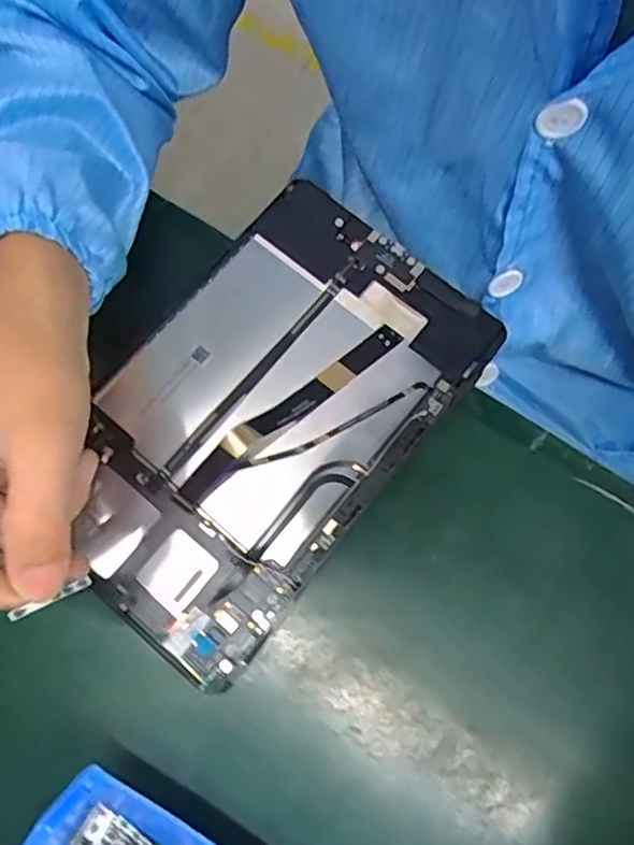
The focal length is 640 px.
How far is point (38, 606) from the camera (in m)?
0.239
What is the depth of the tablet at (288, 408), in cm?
33.3
